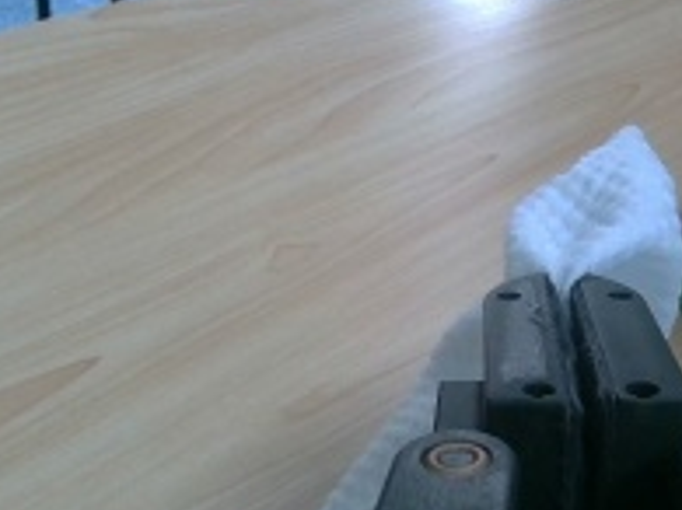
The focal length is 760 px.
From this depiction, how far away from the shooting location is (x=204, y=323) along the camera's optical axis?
265 millimetres

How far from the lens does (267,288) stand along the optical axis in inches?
10.83

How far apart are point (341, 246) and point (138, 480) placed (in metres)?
0.109

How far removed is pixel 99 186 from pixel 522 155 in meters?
0.170

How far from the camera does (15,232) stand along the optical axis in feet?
0.969

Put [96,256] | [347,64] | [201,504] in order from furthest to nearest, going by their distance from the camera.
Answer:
[347,64]
[96,256]
[201,504]

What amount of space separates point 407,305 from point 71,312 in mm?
111

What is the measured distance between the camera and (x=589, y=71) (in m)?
0.371

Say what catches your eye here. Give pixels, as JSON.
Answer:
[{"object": "white wipe", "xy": [603, 239]}]

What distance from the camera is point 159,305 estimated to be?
0.270m

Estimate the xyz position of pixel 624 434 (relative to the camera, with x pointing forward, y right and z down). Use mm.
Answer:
(71, 28, 18)

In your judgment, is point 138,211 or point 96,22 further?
point 96,22

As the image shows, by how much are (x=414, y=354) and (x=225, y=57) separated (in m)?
0.189

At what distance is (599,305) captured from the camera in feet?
0.303

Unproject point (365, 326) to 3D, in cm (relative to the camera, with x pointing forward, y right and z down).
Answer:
(26.3, 0.9, 2.5)

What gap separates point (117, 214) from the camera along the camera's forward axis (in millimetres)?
302

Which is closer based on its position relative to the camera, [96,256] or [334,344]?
[334,344]

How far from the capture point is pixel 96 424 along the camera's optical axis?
23.9 cm
